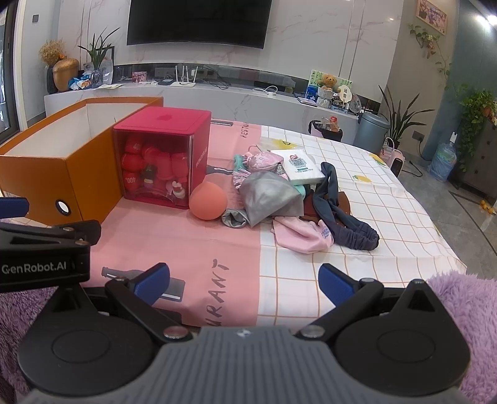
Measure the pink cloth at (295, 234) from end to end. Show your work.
Real size ≈ 8.2 cm
Edge pixels: (273, 231), (333, 239)
Size in the image = sqrt((333 - 273)^2 + (239 - 231)^2) = 61 px
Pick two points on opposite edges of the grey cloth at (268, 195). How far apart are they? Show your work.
Real size ≈ 7.3 cm
Edge pixels: (243, 202), (296, 189)
Size in the image = sqrt((296 - 243)^2 + (202 - 189)^2) = 55 px
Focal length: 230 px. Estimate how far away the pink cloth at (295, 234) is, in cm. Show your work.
Distance = focal length * real size / size in the image = 230 * 8.2 / 61 = 30.9 cm
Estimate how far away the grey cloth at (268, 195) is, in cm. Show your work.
Distance = focal length * real size / size in the image = 230 * 7.3 / 55 = 30.5 cm
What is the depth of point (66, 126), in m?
0.363
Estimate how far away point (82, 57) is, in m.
1.506
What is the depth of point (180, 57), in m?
1.618
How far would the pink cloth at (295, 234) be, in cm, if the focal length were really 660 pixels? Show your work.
Distance = focal length * real size / size in the image = 660 * 8.2 / 61 = 88.7 cm
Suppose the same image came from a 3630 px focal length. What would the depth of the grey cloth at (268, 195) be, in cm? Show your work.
Distance = focal length * real size / size in the image = 3630 * 7.3 / 55 = 481.8 cm
